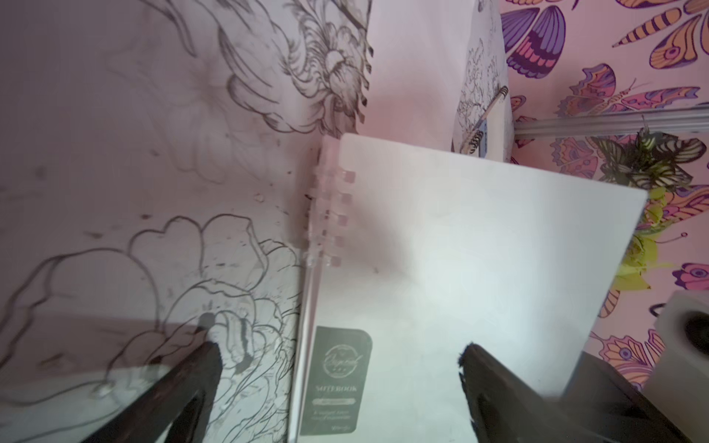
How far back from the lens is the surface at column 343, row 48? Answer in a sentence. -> The camera is separated from the surface at column 343, row 48 by 13.2 centimetres.
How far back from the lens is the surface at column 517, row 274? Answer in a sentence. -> The camera is separated from the surface at column 517, row 274 by 12.9 centimetres.
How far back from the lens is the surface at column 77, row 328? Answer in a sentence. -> The camera is separated from the surface at column 77, row 328 by 6.6 centimetres.
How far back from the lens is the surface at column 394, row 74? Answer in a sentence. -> The camera is separated from the surface at column 394, row 74 by 17.1 centimetres.
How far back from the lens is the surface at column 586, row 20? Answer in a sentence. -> The camera is separated from the surface at column 586, row 20 by 41.2 centimetres.
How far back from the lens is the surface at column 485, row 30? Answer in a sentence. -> The camera is separated from the surface at column 485, row 30 by 34.4 centimetres.
